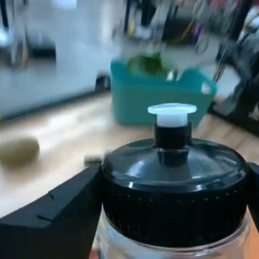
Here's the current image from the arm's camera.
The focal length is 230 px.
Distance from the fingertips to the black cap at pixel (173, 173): 3 centimeters.
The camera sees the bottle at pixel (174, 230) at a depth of 8 centimeters.
